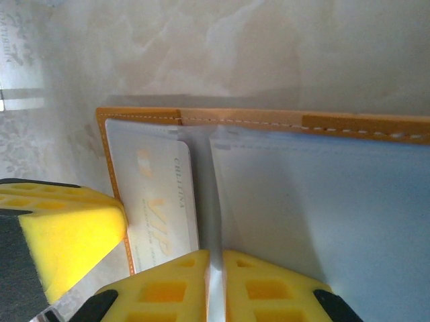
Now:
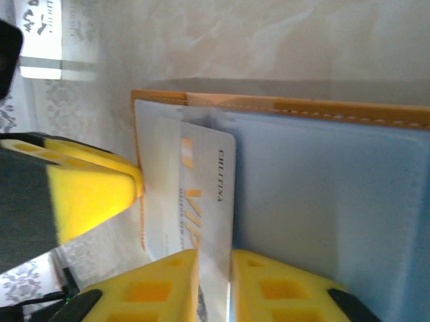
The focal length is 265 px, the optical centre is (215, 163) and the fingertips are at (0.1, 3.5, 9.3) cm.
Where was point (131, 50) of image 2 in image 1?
[76, 68]
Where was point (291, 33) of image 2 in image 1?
[248, 23]
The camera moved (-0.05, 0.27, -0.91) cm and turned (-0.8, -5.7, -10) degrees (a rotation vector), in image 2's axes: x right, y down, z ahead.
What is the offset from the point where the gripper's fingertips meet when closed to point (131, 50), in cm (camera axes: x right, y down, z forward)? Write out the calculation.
Match in image 1: (76, 68)
Lens distortion: small
With the camera's turn undone = (76, 68) rotated by (0.8, 5.7, 10) degrees = (125, 48)
Disparity in x = 125 − 131 = -6 px, too small to triangulate
Depth by eye ≈ 16.0 cm
Right of the camera = (x − centre x) × depth ÷ focal length = (131 − 215) × 16.0 ÷ 265 = -5.1 cm
Down from the camera = (y − centre y) × depth ÷ focal length = (50 − 163) × 16.0 ÷ 265 = -6.8 cm
From the fingertips = (right, down, depth) − fingertips = (-5.1, -6.8, 16.0) − (0.1, 3.5, 9.3) = (-5.2, -10.3, 6.7) cm
Would closing now pinch that exact spot? no
